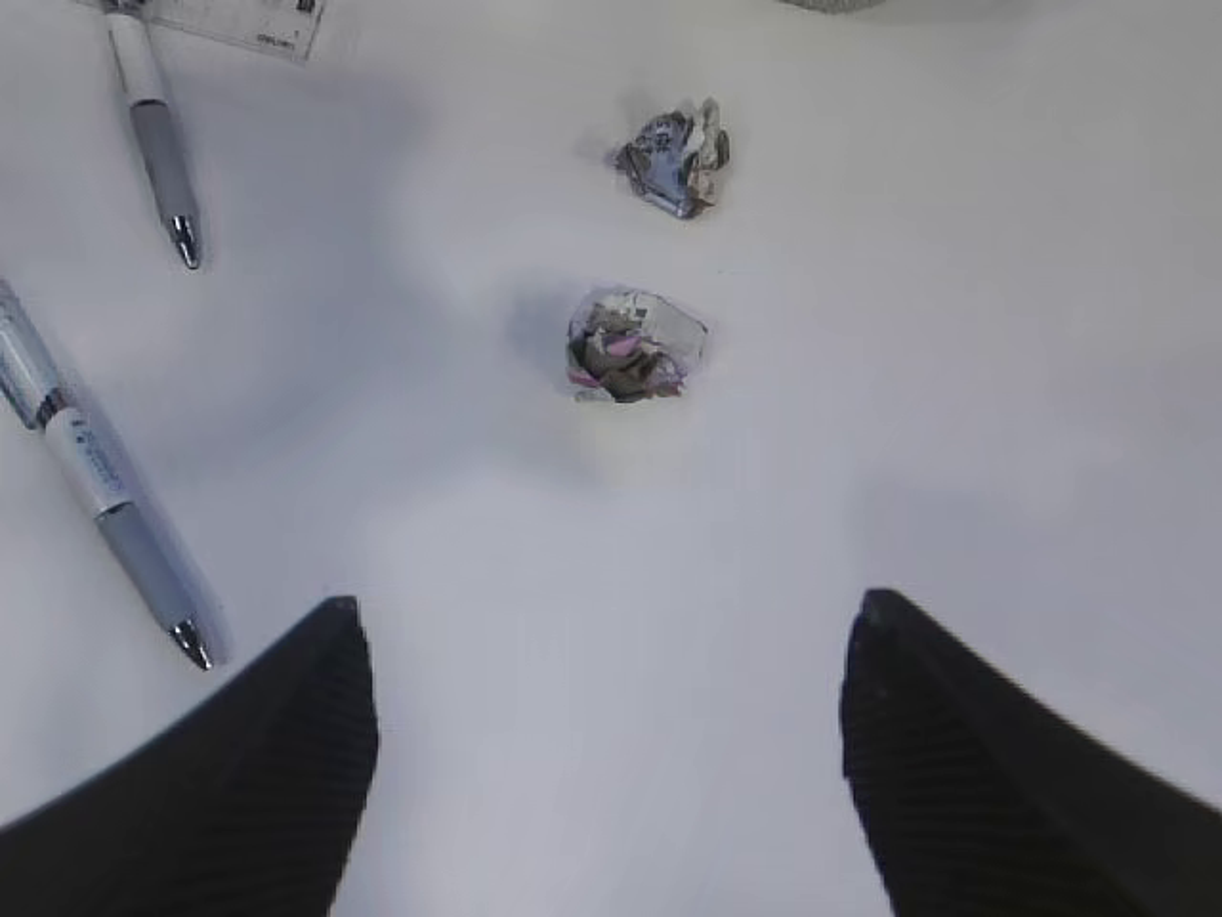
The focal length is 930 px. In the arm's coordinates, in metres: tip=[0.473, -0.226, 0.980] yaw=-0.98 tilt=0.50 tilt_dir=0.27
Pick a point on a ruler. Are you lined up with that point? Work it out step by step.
Ruler: at (270, 33)
Going straight down, the gripper lands at: (492, 526)
Gap right in the picture: about -0.075 m
Gap up in the picture: about 0.168 m
Picture right, in the arm's axes = (cos(yaw), sin(yaw)) = (cos(-0.98), sin(-0.98)) = (0.557, -0.830)
Picture up, in the arm's axes = (-sin(yaw), cos(yaw)) = (0.830, 0.557)
Move = gap right * picture right + gap up * picture up = -0.075 * (0.557, -0.830) + 0.168 * (0.830, 0.557) = (0.098, 0.156) m
New position = tip + move = (0.473, -0.226) + (0.098, 0.156) = (0.571, -0.070) m
Length of the move = sqrt(0.098^2 + 0.156^2) = 0.184 m
Lined up (within 0.02 m)? 0.184 >= 0.02, so no
